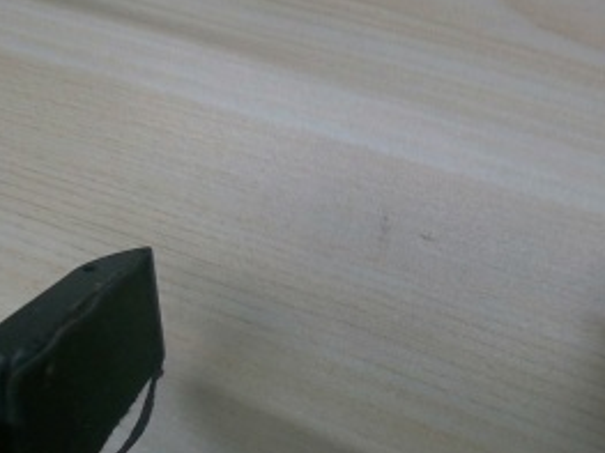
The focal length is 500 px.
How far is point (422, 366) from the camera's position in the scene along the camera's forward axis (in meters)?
0.104

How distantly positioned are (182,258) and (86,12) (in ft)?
0.308

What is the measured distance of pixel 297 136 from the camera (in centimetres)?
13.3

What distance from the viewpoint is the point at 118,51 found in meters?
0.155

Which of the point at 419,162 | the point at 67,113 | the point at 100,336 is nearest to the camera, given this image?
the point at 100,336

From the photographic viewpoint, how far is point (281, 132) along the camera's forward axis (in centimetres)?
13.4

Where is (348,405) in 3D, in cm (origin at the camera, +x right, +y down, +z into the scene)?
(1.0, 3.7, 10.3)

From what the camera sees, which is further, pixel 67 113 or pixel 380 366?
pixel 67 113

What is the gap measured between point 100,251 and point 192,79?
55mm

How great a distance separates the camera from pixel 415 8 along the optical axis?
0.481ft

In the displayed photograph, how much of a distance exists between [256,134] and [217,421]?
0.071m

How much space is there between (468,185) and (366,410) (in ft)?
0.191

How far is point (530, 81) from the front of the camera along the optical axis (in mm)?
130

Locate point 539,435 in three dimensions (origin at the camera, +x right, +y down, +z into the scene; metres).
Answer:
(0.047, 0.042, 0.095)

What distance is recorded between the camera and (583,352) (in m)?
0.100

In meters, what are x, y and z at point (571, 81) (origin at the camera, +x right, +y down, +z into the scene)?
(0.073, -0.040, 0.129)

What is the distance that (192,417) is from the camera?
4.20 inches

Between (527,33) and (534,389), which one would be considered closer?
(534,389)

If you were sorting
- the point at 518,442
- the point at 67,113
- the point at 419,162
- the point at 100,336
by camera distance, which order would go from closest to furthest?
the point at 100,336 < the point at 518,442 < the point at 419,162 < the point at 67,113

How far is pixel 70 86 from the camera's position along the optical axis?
15.2 cm

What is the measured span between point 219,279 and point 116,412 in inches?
1.86

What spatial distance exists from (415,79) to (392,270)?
56 mm
